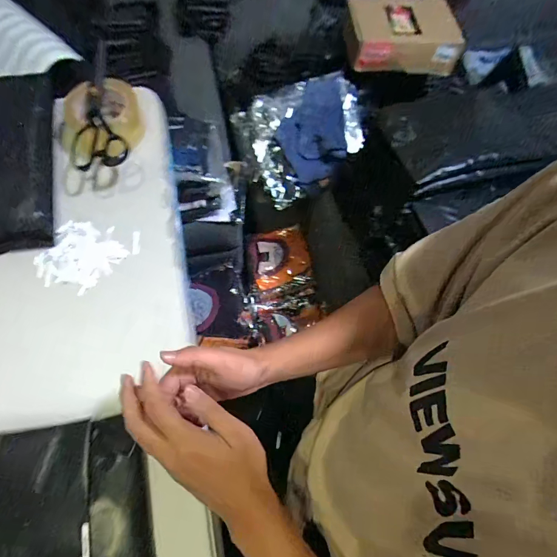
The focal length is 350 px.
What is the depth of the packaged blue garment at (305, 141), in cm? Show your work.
Edge pixels: (242, 165), (359, 96)
Actual size ≈ 36.9 cm
Size in pixels = √((359 - 242)² + (165 - 96)²) = 136 px
Distance from the camera = focal length · actual size / size in pixels = 350 · 36.9 / 136 = 95.0 cm
